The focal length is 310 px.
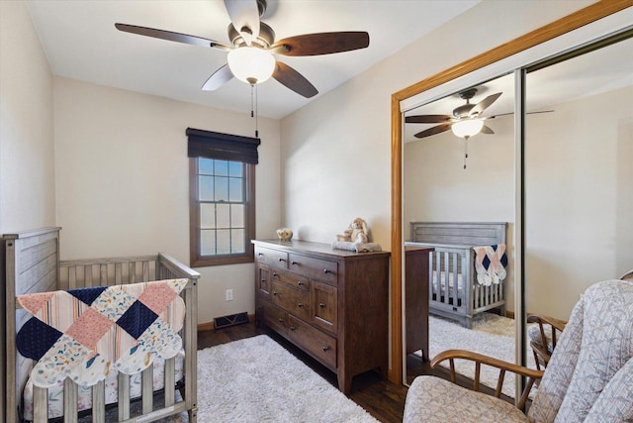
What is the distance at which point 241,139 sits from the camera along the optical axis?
3646 millimetres

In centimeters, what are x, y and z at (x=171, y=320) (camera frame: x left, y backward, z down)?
(76, -163, 57)

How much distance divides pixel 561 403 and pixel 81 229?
3.56 meters

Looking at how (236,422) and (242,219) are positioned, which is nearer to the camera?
(236,422)

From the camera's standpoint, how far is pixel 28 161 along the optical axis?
1.91 meters

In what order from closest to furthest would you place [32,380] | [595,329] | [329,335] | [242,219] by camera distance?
[595,329], [32,380], [329,335], [242,219]

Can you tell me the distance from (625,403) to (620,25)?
1457 millimetres

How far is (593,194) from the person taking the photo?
1469 millimetres

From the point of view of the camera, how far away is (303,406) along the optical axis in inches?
78.4

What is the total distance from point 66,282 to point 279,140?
263cm

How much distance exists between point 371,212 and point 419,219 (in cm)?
44

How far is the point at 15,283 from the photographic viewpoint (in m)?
1.41

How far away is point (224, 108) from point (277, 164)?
2.98 ft

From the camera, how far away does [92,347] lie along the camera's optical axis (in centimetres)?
145

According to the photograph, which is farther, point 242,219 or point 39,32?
point 242,219

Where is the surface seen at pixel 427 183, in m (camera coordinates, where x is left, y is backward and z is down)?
(-0.79, -2.20, -0.20)

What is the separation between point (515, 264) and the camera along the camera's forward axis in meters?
1.69

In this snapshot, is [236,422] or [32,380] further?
[236,422]

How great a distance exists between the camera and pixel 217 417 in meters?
1.89

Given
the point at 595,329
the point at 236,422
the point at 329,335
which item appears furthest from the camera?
the point at 329,335

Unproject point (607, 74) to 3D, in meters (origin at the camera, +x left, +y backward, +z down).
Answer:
(-1.32, -1.40, -0.62)

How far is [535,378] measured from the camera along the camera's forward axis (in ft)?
4.31

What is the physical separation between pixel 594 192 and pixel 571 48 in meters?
0.69
